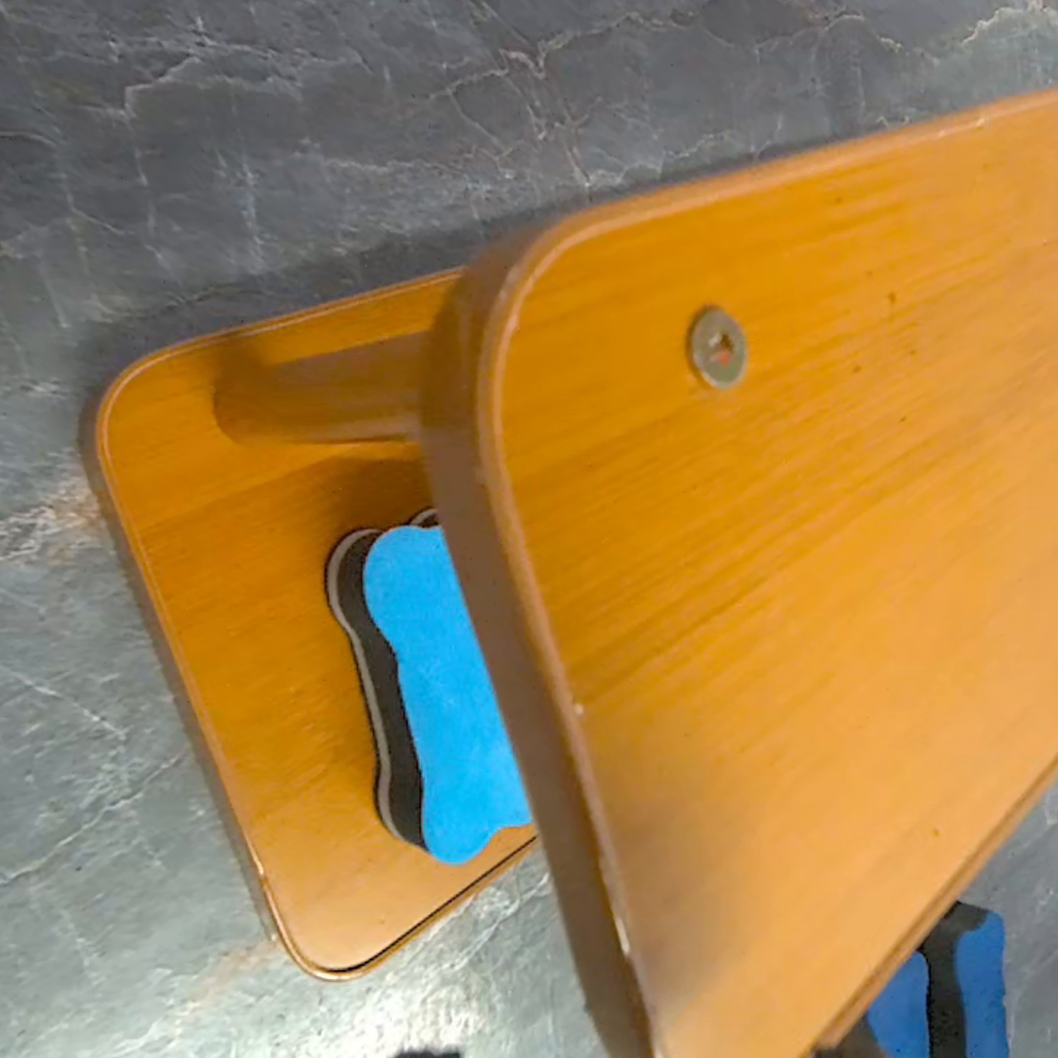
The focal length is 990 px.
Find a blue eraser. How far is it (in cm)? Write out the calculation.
Location: (477, 801)
Endpoints: (405, 528), (481, 850)
Span in the image = √((481 − 405)² + (850 − 528)²) = 331 px
True span ≈ 7.1 cm
Depth = focal length × true span / span in the image = 990 × 7.1 / 331 = 21.2 cm
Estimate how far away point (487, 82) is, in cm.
24.8
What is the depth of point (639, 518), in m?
0.095
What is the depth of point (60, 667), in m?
0.191
